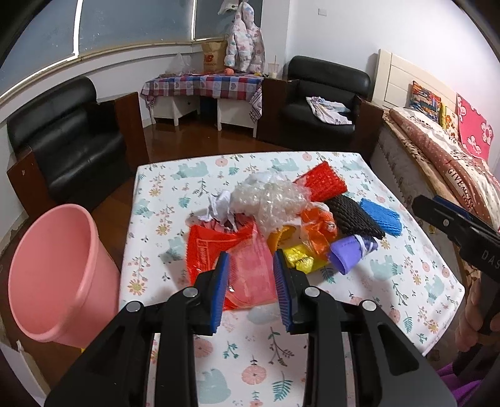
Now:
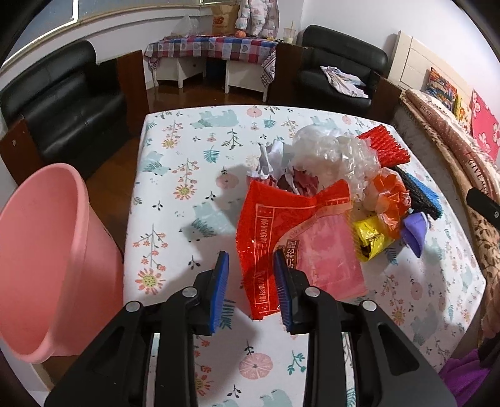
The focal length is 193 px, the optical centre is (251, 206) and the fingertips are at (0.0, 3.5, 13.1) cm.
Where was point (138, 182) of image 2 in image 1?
[132, 222]
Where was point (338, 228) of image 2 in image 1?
[263, 254]
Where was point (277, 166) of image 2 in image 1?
[222, 210]
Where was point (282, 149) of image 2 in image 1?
[228, 196]
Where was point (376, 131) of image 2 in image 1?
[319, 167]
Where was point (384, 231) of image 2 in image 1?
[312, 254]
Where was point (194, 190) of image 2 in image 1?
[170, 228]
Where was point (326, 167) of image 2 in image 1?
[252, 209]
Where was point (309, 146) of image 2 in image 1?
[236, 195]
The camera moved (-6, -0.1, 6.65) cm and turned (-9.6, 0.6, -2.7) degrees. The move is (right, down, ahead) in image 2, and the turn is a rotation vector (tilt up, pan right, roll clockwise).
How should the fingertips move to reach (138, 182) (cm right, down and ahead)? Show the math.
Same point in image 1: (132, 222)
Lens distortion: too large to triangulate
Depth by eye ≈ 17.2 cm
Right of the camera ≈ -11.4 cm
Down from the camera ≈ -2.4 cm
From the fingertips = (right, down, depth) − fingertips = (-11.4, -2.4, 17.2) − (0.0, 3.5, 13.1) = (-11.4, -5.9, 4.1) cm
If I closed now, would that point be between the fingertips? no
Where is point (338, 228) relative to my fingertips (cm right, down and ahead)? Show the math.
Same point in image 1: (263, 254)
Lens distortion: too large to triangulate
Depth by eye ≈ 13.8 cm
Right of the camera ≈ 6.8 cm
Down from the camera ≈ 1.7 cm
From the fingertips = (right, down, depth) − fingertips = (6.8, 1.7, 13.8) − (0.0, 3.5, 13.1) = (6.8, -1.8, 0.7) cm
If I closed now, would that point be between the fingertips? no
